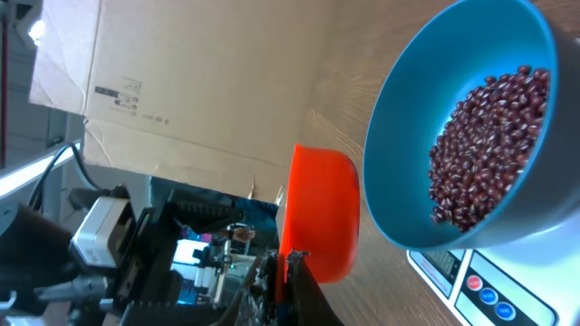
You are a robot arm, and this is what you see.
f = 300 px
### So how far away from us is point <352, 72> in this picture?
65.2 cm

### distance camera point <302, 119>
102.0 cm

### At what distance from the camera does point <490, 206> appear?
19.2 cm

### Tell me how far into the scene point <380, 82> sits, measured from the camera.
51.1 cm

### Given point <49, 22> and point <99, 225>, return the one farther from the camera.
Point <49, 22>

### How far back from the lens is point <252, 154>?
104.8 cm

